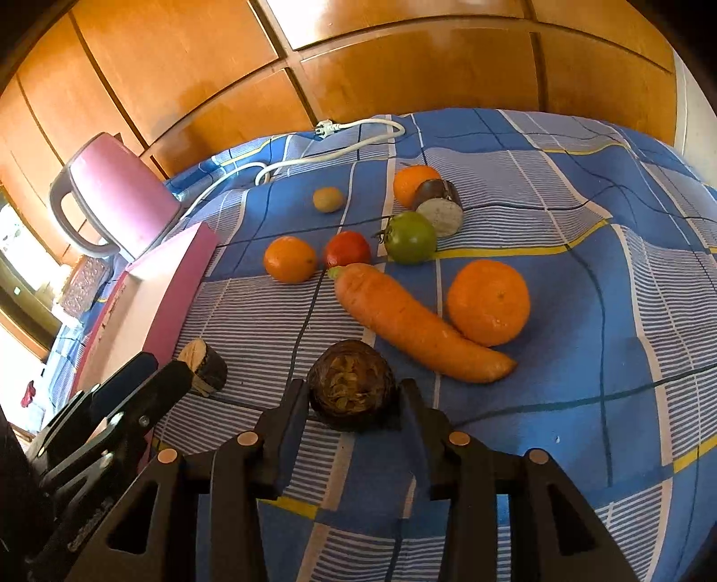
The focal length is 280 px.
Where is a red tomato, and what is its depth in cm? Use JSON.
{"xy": [347, 249], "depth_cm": 17.0}
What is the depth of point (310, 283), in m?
0.192
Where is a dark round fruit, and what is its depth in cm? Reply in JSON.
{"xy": [352, 390], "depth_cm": 10.9}
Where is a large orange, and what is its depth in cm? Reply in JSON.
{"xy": [489, 302], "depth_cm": 10.8}
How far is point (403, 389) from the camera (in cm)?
10.8
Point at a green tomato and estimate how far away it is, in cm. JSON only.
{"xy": [410, 237], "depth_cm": 15.6}
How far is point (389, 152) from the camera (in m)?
0.271
